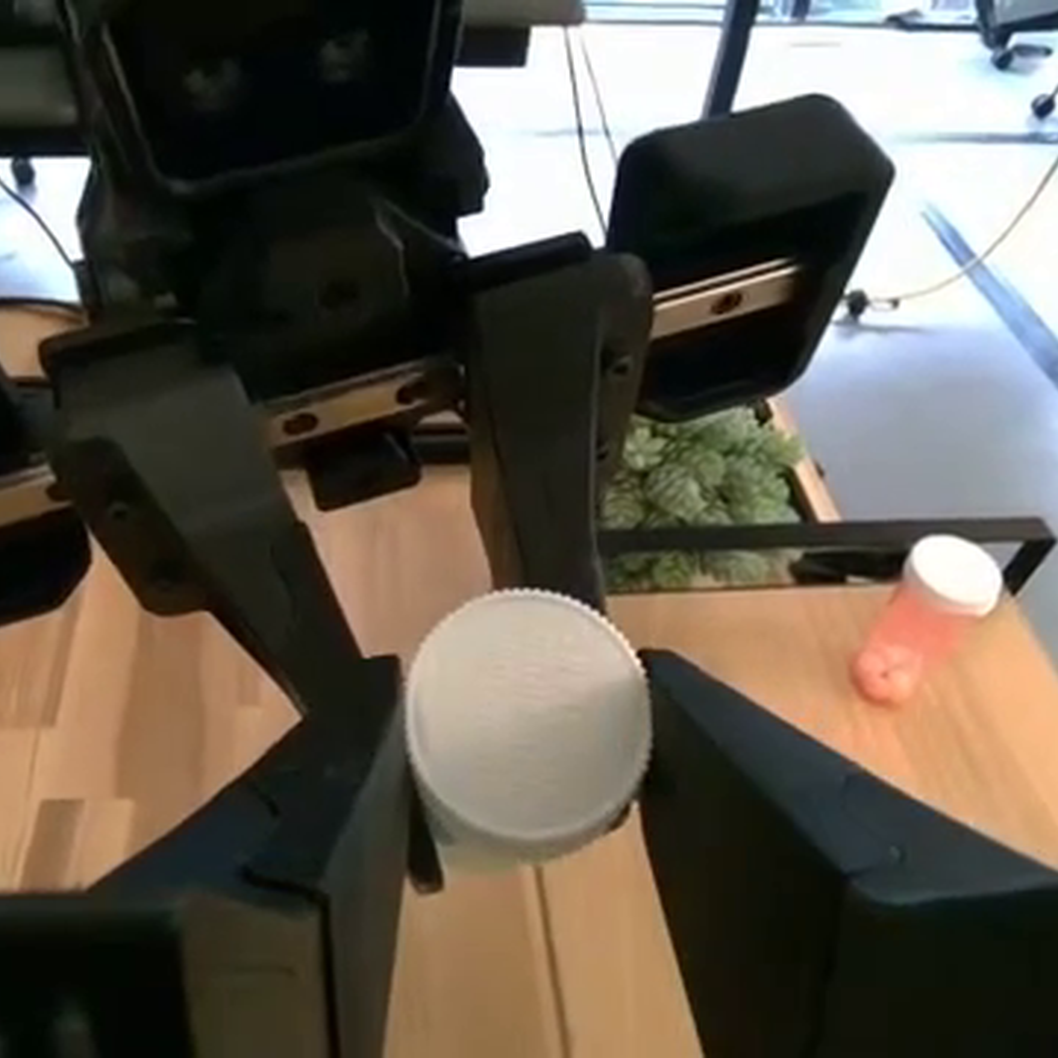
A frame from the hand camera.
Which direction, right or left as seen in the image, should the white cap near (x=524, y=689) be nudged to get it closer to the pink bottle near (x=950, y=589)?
Right.
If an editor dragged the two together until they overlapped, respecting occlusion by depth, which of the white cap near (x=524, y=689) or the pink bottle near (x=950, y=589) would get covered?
The pink bottle.
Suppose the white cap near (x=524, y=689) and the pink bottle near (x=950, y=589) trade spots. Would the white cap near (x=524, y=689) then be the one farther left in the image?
No.
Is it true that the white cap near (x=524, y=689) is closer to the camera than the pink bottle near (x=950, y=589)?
Yes.
